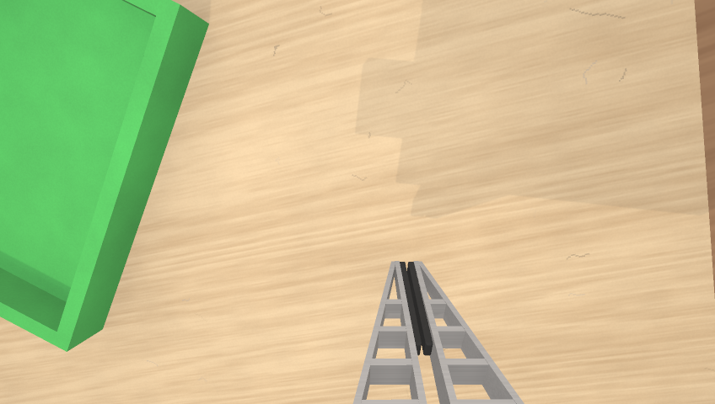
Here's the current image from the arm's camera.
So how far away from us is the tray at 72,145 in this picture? 16.1 cm
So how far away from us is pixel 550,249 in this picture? 14.7 cm
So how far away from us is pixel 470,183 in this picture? 14.6 cm
